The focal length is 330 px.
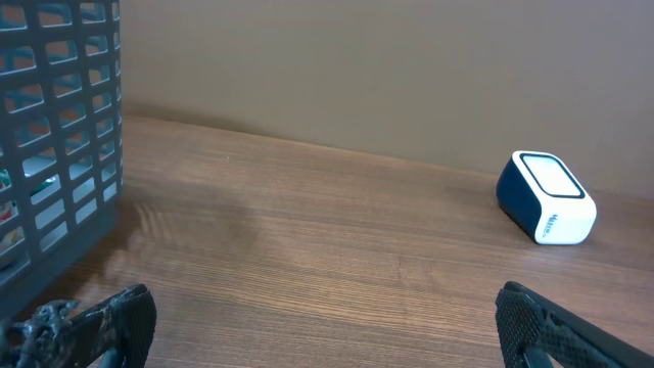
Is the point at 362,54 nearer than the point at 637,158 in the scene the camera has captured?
Yes

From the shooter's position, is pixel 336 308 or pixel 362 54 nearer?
pixel 336 308

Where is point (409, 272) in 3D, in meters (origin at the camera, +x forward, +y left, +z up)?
(0.361, -0.089, -0.096)

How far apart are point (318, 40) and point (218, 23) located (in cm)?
16.6

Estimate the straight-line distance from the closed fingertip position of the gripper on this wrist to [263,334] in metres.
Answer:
0.203

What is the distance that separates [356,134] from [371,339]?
0.401m

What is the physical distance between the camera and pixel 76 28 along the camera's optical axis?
0.232 metres

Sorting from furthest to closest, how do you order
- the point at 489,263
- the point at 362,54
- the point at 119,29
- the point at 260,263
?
1. the point at 362,54
2. the point at 489,263
3. the point at 260,263
4. the point at 119,29

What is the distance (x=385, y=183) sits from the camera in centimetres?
53.4

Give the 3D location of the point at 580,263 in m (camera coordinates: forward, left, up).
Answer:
(0.423, -0.326, -0.101)

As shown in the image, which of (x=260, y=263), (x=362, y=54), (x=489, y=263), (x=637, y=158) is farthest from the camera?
(x=637, y=158)

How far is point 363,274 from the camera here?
1.146 ft

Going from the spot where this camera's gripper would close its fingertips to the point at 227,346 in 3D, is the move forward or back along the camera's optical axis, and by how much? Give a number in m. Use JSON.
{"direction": "forward", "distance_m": 0.162}

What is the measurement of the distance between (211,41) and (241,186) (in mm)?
272

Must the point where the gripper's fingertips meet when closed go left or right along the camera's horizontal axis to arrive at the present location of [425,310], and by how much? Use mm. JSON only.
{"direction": "right", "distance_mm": 96}

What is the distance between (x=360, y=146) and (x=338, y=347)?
0.413m

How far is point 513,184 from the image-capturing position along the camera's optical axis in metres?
0.475

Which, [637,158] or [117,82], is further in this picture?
[637,158]

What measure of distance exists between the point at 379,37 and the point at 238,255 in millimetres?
401

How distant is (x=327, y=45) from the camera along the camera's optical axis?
542mm

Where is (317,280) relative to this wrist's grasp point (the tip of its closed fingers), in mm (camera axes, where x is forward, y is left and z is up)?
(237, 9, -62)

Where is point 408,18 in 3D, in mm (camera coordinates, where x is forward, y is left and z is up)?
(512, -125, 257)

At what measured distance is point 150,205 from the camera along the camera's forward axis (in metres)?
0.393

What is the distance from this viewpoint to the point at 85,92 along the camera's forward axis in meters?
0.258

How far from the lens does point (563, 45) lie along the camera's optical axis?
511 millimetres

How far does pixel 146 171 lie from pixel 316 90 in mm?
300

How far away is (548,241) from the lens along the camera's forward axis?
0.442 meters
